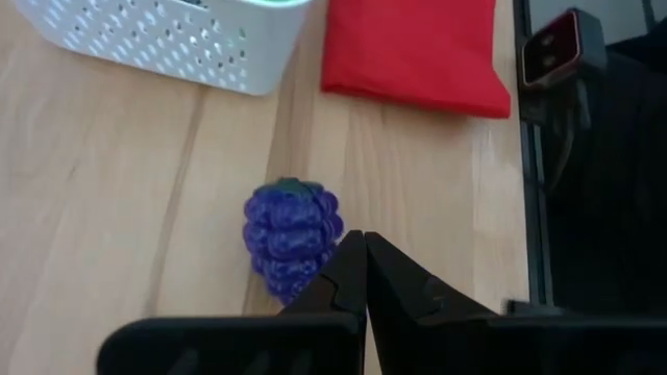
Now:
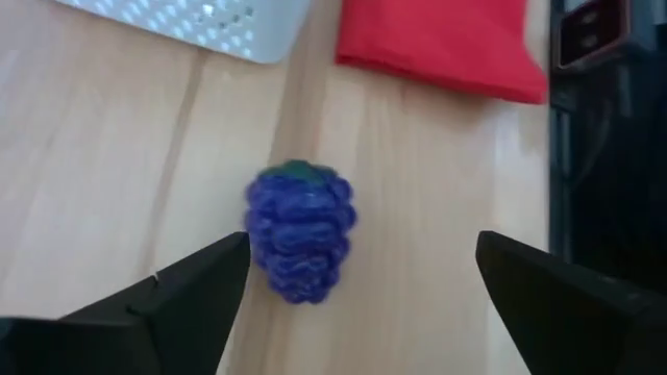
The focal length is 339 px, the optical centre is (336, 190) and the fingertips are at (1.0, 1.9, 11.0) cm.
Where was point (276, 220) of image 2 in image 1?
[270, 229]
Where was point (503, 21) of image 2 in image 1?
[472, 45]
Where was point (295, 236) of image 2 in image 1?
[288, 243]
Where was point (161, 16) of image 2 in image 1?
[167, 60]
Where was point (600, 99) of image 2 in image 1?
[564, 113]
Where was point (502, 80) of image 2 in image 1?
[471, 99]
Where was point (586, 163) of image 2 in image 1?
[557, 171]
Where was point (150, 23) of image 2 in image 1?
[158, 66]
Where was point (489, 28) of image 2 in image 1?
[457, 53]
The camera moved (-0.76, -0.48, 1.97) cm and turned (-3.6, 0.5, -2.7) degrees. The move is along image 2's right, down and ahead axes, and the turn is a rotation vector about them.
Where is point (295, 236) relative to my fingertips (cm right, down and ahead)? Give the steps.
Same point in image 1: (288, 243)
Lens distortion: small
Without the rotation = (288, 243) rotated by (3.6, -0.5, 2.7) degrees = (283, 219)
Shift in y = 219 - 236 = -17 px
Pixels from centre = 219 - 190 = 29 px
Depth = (focal length * move down - pixels from centre * move ahead) / shift = (339 * (-0.48) - 29 * 1.97) / (-17) = (-162.72 - 57.13) / (-17) = -219.85 / (-17) = 12.9 cm
Right of the camera = (x - centre x) * depth / focal length = (295 - 336) * 12.9 / 339 = -1.6 cm
Down from the camera = (y - centre y) * depth / focal length = (236 - 190) * 12.9 / 339 = 1.8 cm
Offset = (right, down, depth) - fingertips = (-1.6, 1.8, 12.9) - (1.0, 1.9, 11.0) = (-2.6, -0.1, 1.9) cm
Would the fingertips close on that exact spot? no
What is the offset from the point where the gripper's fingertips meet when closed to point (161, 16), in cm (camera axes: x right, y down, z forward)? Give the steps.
Same point in image 1: (167, 60)
Lens distortion: small
Without the rotation = (167, 60) rotated by (3.6, -0.5, 2.7) degrees = (166, 26)
Shift in y = 26 - 16 = 10 px
Pixels from centre = 26 - 190 = -164 px
Depth = (focal length * move down - pixels from centre * move ahead) / shift = (339 * (-0.48) - (-164) * 1.97) / 10 = (-162.72 - (-323.08)) / 10 = 160.36 / 10 = 16.0 cm
Right of the camera ≈ -8.4 cm
Down from the camera ≈ -8.4 cm
Offset = (right, down, depth) - fingertips = (-8.4, -8.4, 16.0) - (1.0, 1.9, 11.0) = (-9.4, -10.3, 5.0) cm
Would the fingertips close on that exact spot? no
